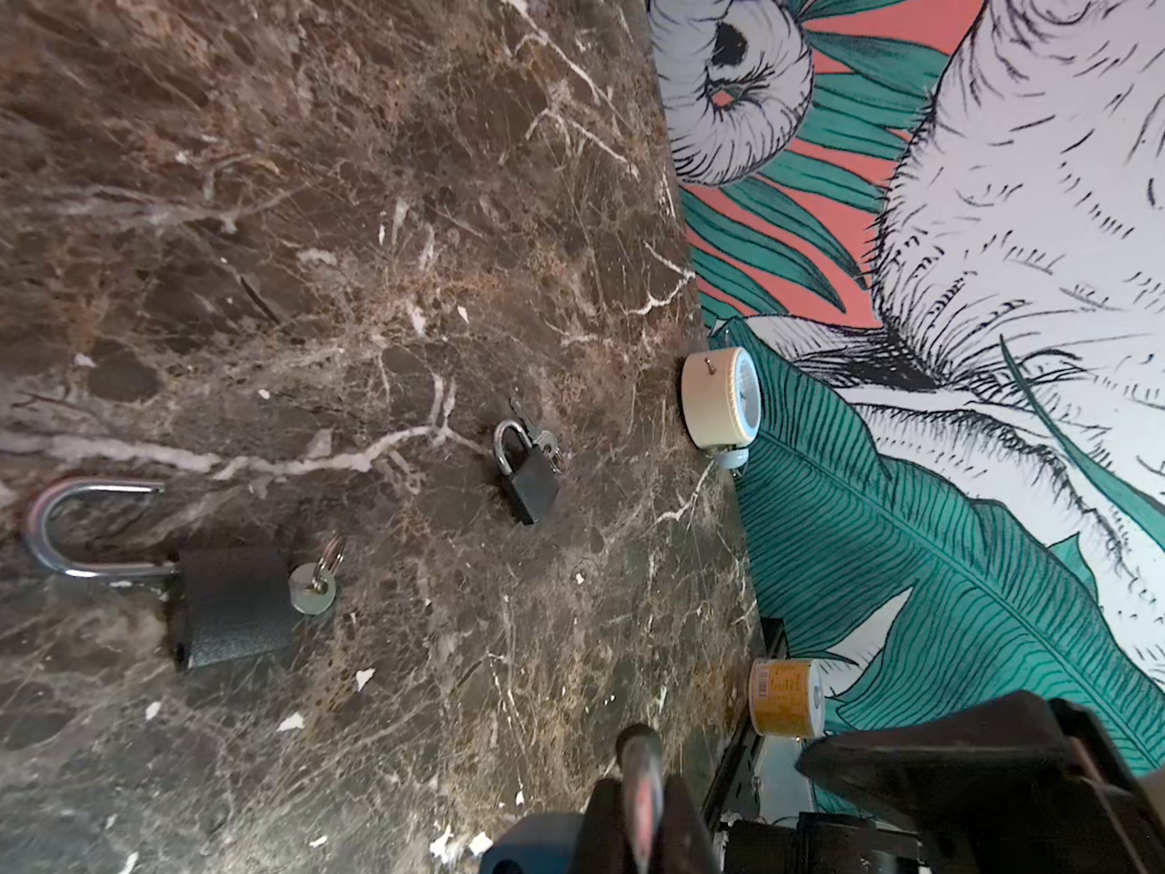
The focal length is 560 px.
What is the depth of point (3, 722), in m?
0.13
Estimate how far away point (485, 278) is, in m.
0.30
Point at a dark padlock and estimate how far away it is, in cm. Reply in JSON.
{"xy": [529, 483], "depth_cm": 29.6}
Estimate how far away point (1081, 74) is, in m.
0.48
